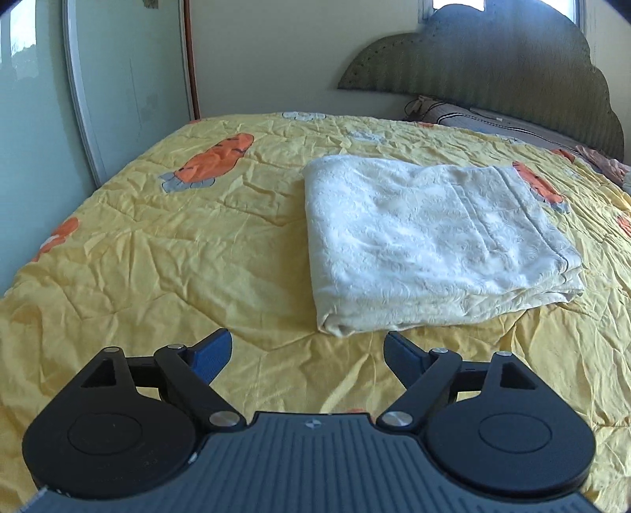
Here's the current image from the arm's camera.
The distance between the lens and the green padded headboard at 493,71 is 100 cm.
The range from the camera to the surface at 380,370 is 17 cm.
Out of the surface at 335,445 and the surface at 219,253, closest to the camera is the surface at 335,445.
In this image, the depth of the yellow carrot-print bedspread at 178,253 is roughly 25 cm.
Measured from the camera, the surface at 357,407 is 16 cm away.
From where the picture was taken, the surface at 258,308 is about 21 cm away.
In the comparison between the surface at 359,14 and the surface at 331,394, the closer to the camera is the surface at 331,394.
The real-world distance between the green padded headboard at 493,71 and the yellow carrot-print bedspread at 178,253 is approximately 157 cm.
